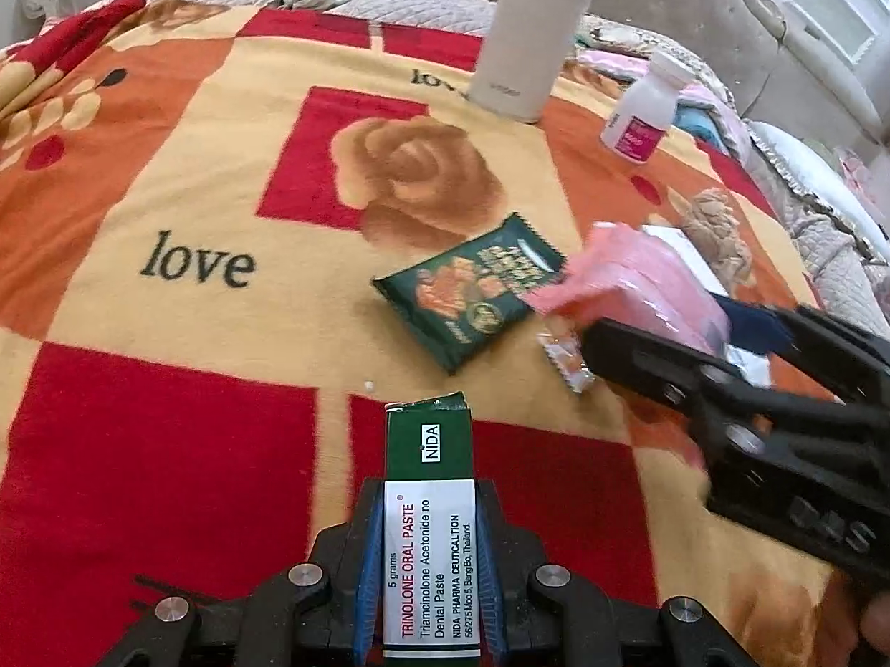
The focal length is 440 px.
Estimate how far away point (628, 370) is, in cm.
12.0
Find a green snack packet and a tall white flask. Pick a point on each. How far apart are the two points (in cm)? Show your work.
Green snack packet: pixel (475, 293), depth ≈ 18.4 cm
Tall white flask: pixel (529, 27), depth ≈ 22.7 cm
Difference across the image ≈ 21.9 cm
Depth difference = 22.7 - 18.4 = 4.3 cm
Straight-line distance = sqrt(difference across the image^2 + depth difference^2) = sqrt(21.9^2 + 4.3^2) = 22.3 cm
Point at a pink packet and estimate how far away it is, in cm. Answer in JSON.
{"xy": [634, 277], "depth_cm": 12.5}
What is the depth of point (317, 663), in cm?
6.7
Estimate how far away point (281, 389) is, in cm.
15.5
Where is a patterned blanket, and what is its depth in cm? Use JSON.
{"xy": [145, 386], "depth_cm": 14.1}
